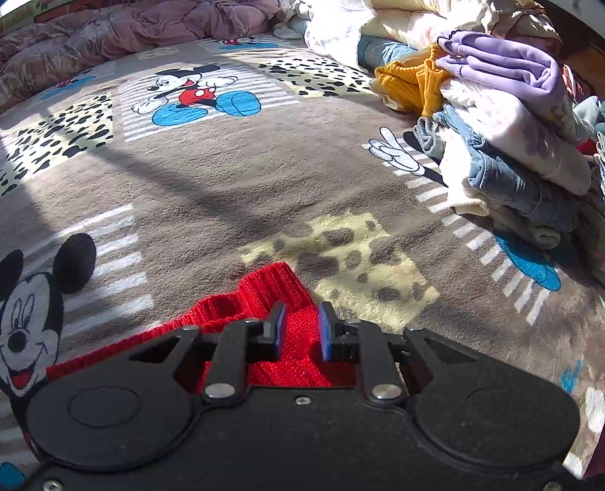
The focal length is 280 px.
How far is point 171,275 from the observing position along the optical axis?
8.33 inches

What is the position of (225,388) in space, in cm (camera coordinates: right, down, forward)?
(-1.9, 3.5, 6.0)

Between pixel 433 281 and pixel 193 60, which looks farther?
pixel 193 60

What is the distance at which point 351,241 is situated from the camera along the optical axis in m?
0.266

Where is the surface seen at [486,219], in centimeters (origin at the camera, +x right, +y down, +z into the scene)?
(25.1, -3.3, 33.0)

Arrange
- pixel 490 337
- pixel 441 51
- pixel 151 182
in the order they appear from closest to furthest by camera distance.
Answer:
pixel 490 337
pixel 151 182
pixel 441 51

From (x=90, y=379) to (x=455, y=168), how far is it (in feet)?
1.326

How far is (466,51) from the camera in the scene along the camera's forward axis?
0.840ft

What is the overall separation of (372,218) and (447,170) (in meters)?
0.168

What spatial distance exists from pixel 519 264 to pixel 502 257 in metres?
0.032

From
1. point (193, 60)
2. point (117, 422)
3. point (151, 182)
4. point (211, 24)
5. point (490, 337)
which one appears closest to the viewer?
point (117, 422)

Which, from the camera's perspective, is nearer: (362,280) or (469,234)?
(362,280)

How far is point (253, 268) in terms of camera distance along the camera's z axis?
0.229 meters

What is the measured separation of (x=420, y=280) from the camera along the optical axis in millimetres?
249

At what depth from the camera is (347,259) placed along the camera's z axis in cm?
25.3

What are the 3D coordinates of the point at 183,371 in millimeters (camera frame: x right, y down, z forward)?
(-35, 37, 70)

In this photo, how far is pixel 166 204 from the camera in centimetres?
25.9

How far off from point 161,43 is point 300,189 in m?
0.970

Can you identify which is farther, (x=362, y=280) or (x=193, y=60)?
(x=193, y=60)

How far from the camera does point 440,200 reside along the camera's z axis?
0.333 meters

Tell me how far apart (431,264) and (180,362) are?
0.253 m

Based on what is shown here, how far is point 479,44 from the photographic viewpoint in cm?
24.0
